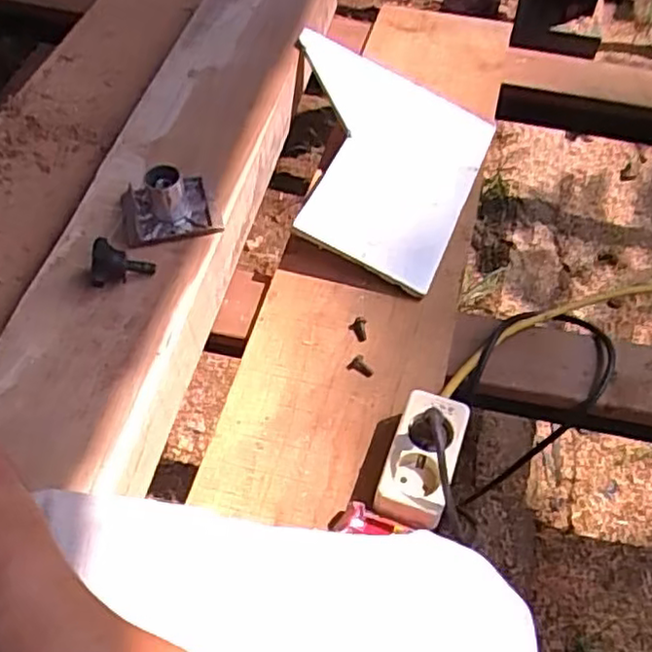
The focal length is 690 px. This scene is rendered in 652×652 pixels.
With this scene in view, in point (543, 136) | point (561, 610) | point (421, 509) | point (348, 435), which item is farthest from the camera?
point (543, 136)

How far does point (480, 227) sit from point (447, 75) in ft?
4.323

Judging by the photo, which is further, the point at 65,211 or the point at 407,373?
the point at 65,211

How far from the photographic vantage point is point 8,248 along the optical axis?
2.436 ft

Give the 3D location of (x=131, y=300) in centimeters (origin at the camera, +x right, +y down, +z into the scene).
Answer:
(-17.2, -2.2, 62.0)

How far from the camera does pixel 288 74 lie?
2.881 ft

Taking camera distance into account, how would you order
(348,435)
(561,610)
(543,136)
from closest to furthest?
(348,435)
(561,610)
(543,136)

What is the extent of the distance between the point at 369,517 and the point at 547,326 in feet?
1.032

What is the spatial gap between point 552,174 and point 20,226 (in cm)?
214.3

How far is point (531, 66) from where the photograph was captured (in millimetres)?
1034

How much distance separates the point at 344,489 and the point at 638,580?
1261 millimetres

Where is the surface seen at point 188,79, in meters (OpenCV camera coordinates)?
(-0.160, -0.286, 0.830)

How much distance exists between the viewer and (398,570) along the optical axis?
1.457ft

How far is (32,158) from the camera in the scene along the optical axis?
0.842 metres

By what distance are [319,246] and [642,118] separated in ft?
1.951

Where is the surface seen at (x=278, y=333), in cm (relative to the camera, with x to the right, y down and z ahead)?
(-4.7, 0.8, 69.4)

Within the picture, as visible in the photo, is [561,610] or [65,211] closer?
[65,211]

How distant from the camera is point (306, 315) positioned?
0.701 metres

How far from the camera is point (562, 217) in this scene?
7.791ft

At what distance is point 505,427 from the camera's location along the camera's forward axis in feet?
5.550

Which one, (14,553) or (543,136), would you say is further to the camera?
(543,136)

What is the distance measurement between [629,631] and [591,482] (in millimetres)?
367

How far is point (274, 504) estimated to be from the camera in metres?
0.573
